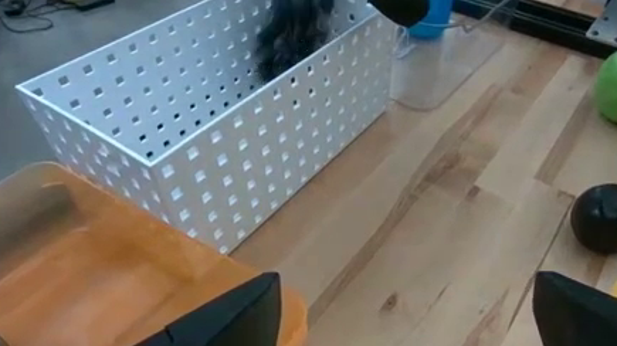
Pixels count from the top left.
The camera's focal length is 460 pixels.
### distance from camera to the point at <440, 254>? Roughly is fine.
The camera is 0.37 m from the point at <440, 254>.

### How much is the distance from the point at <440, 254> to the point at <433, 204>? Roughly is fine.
Roughly 0.06 m.

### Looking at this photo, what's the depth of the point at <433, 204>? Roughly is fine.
0.41 m.

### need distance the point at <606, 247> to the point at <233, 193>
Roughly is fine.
I'd say 0.30 m.

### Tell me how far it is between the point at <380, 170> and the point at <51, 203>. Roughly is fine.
Close to 0.28 m.

